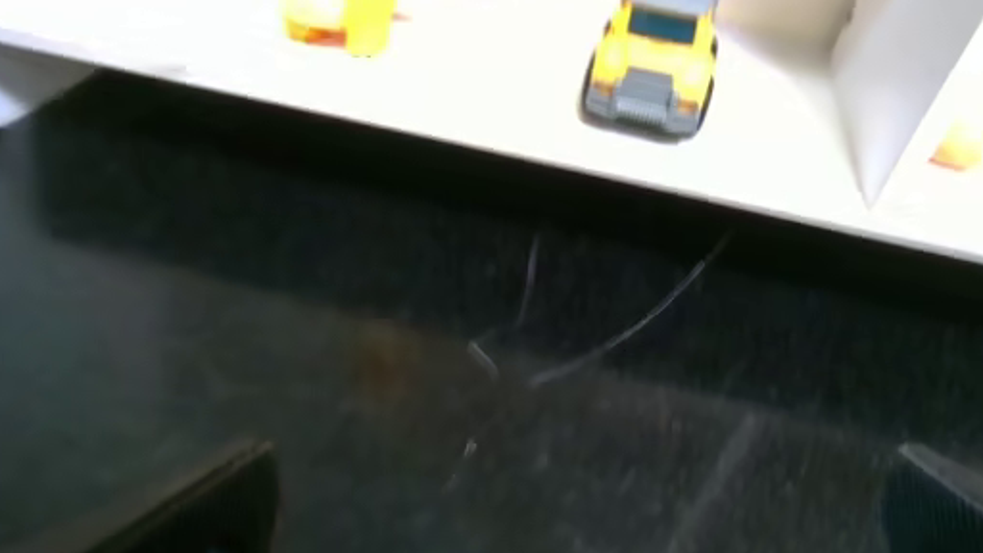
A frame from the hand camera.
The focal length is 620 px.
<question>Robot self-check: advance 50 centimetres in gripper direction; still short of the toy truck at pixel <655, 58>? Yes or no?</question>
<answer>no</answer>
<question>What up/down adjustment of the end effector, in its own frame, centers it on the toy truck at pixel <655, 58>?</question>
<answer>up 4.3 centimetres</answer>
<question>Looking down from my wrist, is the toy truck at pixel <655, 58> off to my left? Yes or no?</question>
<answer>no</answer>
